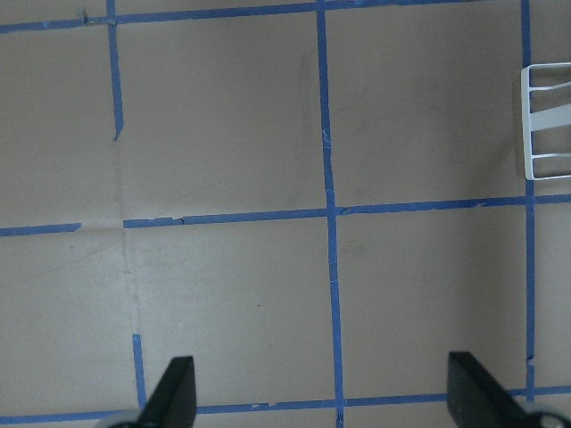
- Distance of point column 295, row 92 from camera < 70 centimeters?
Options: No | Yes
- Yes
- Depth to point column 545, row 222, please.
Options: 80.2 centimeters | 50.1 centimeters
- 50.1 centimeters
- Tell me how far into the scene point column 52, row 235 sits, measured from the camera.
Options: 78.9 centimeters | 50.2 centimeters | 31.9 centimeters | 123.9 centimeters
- 50.2 centimeters
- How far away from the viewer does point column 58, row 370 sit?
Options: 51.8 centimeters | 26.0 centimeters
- 51.8 centimeters
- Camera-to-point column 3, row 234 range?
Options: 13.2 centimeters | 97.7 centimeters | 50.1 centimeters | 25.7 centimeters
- 50.1 centimeters
